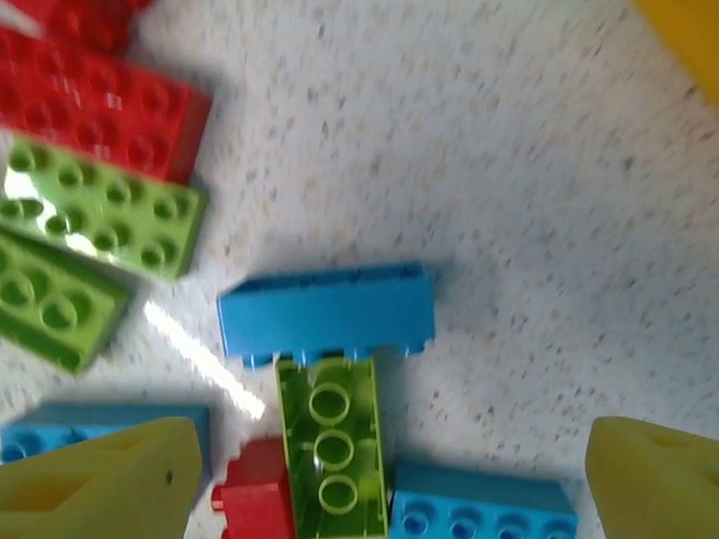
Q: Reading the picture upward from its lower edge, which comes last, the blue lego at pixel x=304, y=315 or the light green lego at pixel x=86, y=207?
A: the light green lego
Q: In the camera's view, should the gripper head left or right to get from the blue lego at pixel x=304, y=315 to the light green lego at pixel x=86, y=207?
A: left
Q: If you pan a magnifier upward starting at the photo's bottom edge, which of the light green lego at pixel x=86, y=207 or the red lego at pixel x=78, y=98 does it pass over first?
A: the light green lego
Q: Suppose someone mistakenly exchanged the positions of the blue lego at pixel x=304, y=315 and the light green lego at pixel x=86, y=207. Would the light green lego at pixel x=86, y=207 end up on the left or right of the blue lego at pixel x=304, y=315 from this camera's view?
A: right
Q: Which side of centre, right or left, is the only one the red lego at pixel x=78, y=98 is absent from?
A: right
